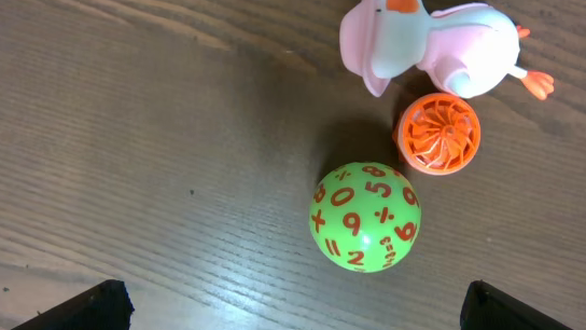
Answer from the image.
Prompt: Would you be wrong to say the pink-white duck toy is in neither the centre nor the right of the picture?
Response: yes

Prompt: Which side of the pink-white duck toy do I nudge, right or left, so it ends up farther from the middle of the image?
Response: left

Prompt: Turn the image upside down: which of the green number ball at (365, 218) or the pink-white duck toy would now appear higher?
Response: the green number ball

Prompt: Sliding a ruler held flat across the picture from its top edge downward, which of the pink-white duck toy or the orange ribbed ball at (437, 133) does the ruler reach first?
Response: the pink-white duck toy

